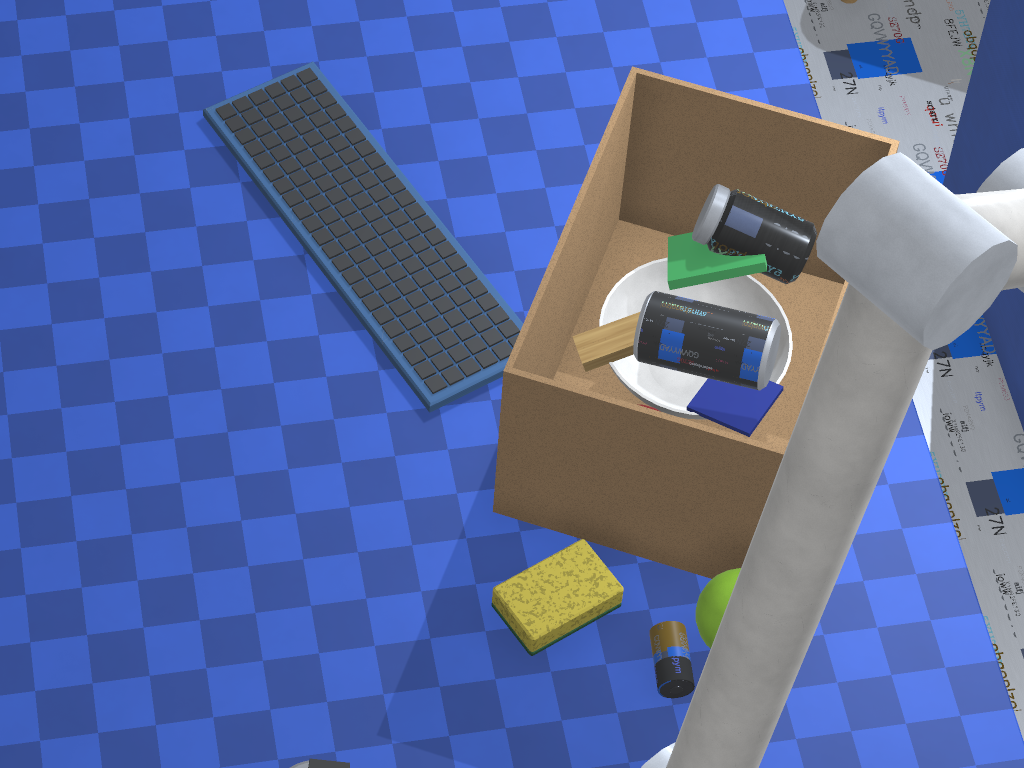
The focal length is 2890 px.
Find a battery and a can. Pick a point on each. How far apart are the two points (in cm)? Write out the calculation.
Battery: pixel (671, 659), depth: about 255.5 cm
Can: pixel (707, 340), depth: about 258.2 cm
Difference across the image: about 28.4 cm
Depth difference = 258.2 - 255.5 = 2.7 cm
Total distance = sqrt(difference across the image^2 + depth difference^2) = sqrt(28.4^2 + 2.7^2) = 28.5 cm
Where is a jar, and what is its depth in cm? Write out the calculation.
Position in the image: (755, 232)
Opposite edges: (701, 210), (808, 257)
Apparent size = sqrt((808 - 701)^2 + (257 - 210)^2) = 117 px
True size: about 10.9 cm
Depth = focal length * true size / apparent size = 2890 * 10.9 / 117 = 269.2 cm
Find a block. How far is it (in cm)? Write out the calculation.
Position in the image: (607, 342)
Opposite edges: (579, 353), (634, 334)
Apparent size = sqrt((634 - 579)^2 + (353 - 334)^2) = 58 px
True size: about 5.3 cm
Depth = focal length * true size / apparent size = 2890 * 5.3 / 58 = 264.1 cm
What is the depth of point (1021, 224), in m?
1.96
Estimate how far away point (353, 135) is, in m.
2.92
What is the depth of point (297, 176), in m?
2.88
